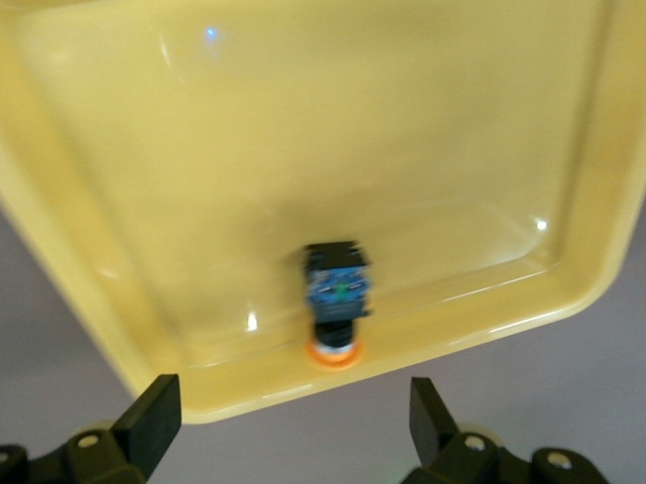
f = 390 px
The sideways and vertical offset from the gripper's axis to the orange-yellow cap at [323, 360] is 1.0 cm right and 3.0 cm down.
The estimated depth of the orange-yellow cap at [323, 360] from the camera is 26.1 cm.
